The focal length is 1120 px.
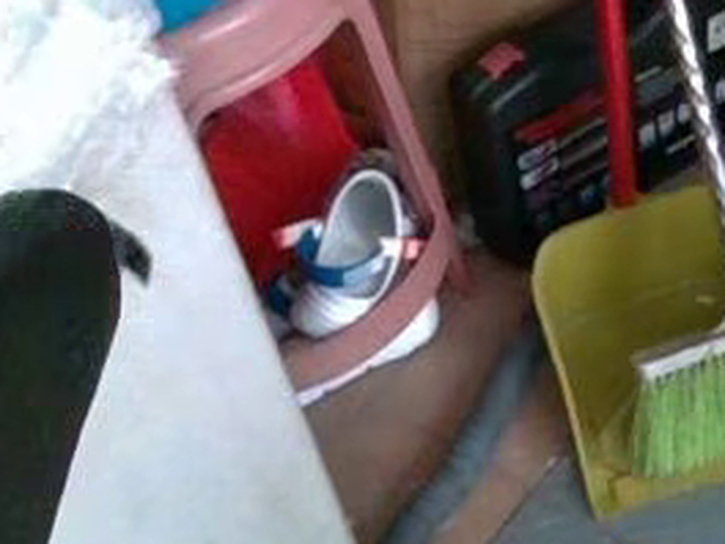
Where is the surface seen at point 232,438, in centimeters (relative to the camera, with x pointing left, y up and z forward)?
(8.3, -10.5, 71.7)

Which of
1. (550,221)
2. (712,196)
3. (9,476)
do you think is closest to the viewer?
(9,476)

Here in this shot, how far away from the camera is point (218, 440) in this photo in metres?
0.705

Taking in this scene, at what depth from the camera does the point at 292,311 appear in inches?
39.26

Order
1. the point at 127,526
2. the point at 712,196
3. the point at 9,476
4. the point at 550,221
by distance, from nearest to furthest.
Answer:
the point at 9,476, the point at 127,526, the point at 712,196, the point at 550,221

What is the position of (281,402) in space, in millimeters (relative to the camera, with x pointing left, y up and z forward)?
(54, -85, 746)

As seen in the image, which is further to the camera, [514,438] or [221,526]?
[514,438]

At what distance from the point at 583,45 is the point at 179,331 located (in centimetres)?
52.5

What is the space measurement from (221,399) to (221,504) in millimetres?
84

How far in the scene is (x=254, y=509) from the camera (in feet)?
2.521

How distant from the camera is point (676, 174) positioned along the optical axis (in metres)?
1.135

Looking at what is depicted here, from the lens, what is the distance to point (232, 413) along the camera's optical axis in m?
0.707

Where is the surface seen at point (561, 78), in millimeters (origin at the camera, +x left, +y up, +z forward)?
(-179, 175, 984)

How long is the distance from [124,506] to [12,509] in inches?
23.62

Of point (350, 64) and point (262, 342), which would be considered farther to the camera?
point (350, 64)

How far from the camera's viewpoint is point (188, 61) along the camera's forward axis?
82.4cm

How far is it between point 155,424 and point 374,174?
43.1 centimetres

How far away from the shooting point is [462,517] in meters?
0.964

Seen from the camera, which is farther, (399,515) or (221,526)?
(399,515)

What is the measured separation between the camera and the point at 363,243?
100.6 cm

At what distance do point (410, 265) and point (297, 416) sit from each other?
0.280 meters

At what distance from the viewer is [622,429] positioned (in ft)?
3.122

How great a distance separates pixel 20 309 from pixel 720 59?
1072 mm
